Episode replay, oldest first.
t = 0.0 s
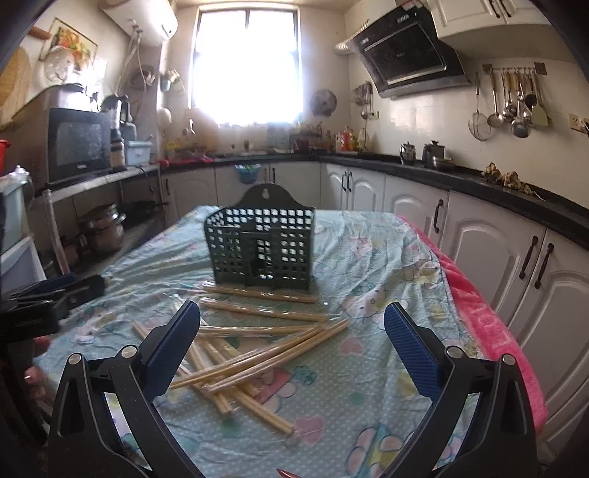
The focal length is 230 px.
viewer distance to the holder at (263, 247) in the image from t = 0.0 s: 14 inches
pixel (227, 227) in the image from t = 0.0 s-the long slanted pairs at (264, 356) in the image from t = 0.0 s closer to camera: the long slanted pairs at (264, 356) in the image from t = 0.0 s
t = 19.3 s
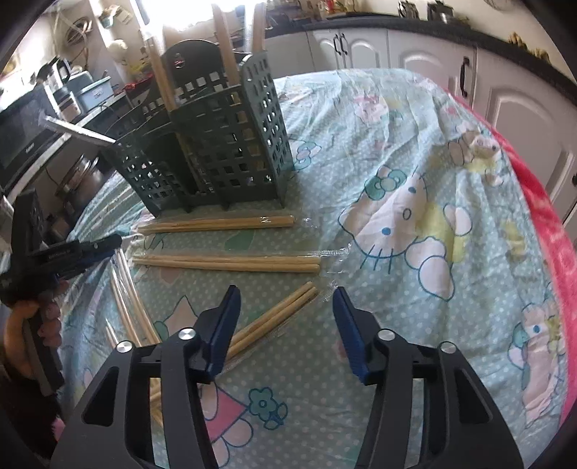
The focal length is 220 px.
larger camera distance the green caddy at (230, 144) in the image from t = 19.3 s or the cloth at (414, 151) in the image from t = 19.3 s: the cloth
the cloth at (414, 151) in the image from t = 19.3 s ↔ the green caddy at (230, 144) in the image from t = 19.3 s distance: 7 inches
